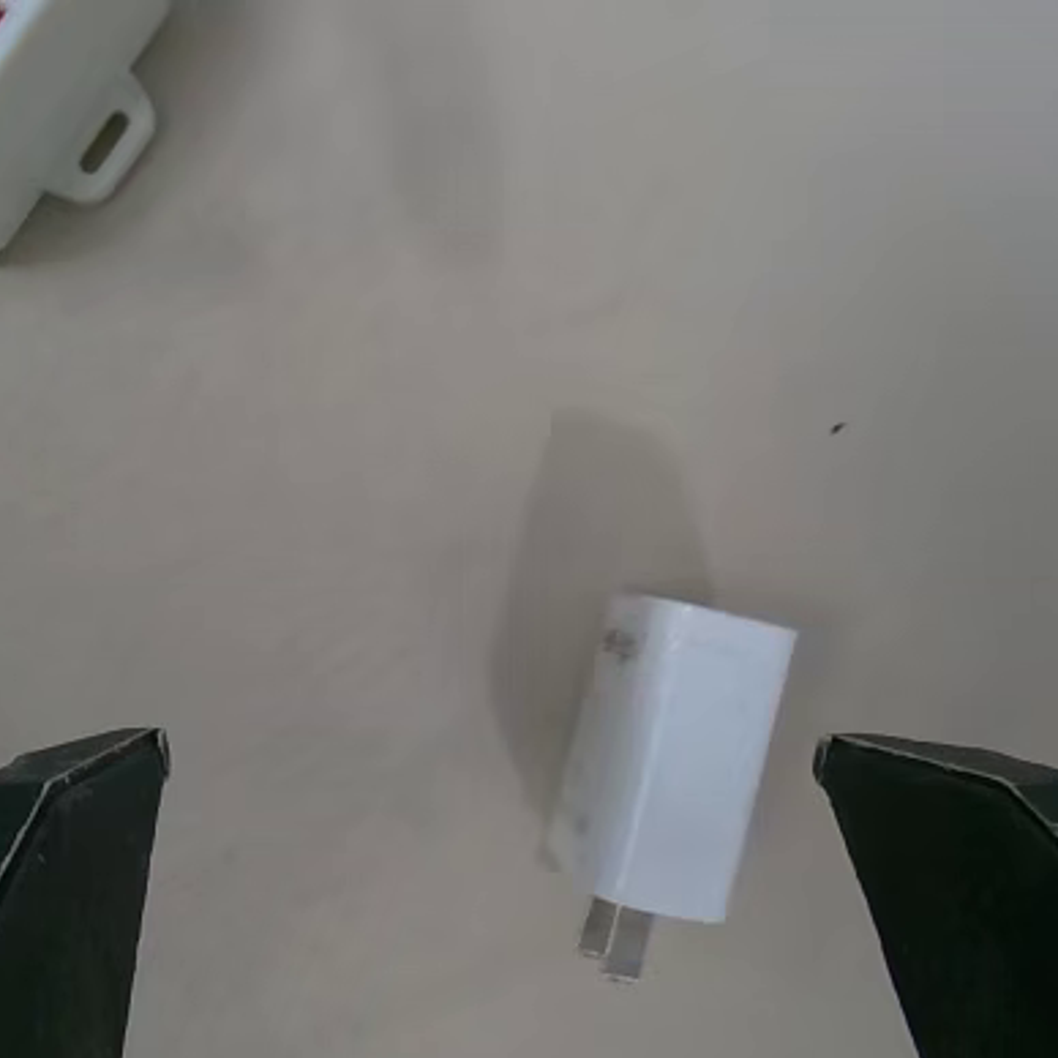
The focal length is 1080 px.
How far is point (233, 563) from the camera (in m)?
0.19
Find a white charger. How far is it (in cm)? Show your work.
Pixel: (674, 756)
Edges: (610, 970), (705, 606)
Size in pixels = √((705 - 610)² + (970 - 606)²) = 376 px
True size ≈ 6.3 cm
Distance = focal length × true size / size in pixels = 1080 × 6.3 / 376 = 18.1 cm
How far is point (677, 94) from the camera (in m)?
0.19
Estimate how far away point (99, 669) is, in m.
0.19
